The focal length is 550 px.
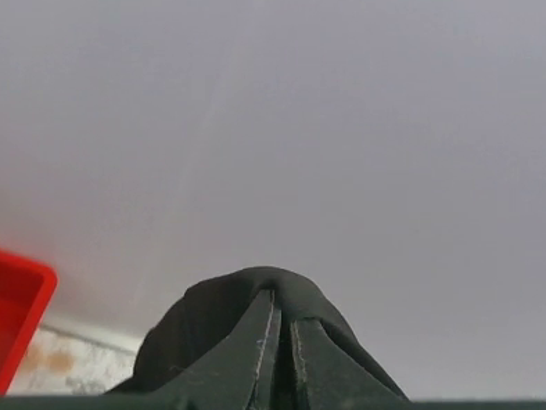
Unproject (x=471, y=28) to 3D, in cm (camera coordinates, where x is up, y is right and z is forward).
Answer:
(12.5, 14.2, 39.0)

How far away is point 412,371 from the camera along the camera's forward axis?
669mm

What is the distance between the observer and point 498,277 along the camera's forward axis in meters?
0.544

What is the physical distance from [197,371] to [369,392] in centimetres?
2.9

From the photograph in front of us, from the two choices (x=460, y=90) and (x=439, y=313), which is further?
(x=439, y=313)

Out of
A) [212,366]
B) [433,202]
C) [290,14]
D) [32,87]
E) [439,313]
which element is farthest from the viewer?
[439,313]

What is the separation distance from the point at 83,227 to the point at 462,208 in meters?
0.372

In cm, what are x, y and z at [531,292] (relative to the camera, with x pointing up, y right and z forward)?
(-9.2, 27.0, 55.3)

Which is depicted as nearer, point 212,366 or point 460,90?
point 212,366

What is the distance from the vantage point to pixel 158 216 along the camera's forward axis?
53.6cm

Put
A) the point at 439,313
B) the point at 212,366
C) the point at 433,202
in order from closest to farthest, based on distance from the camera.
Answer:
1. the point at 212,366
2. the point at 433,202
3. the point at 439,313

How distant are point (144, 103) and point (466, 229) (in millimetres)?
309

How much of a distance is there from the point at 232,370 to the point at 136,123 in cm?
40.3

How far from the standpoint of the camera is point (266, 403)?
7.6cm

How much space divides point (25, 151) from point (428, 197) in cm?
36.6

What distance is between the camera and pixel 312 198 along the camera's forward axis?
50.0 cm

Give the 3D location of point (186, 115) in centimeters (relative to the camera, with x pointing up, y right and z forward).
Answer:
(7.3, -7.1, 45.5)

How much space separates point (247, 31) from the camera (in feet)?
1.326

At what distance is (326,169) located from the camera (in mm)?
477

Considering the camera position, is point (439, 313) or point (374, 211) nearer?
point (374, 211)

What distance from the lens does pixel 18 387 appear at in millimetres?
583

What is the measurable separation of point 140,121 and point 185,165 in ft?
0.180

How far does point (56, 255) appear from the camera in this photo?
0.595 metres
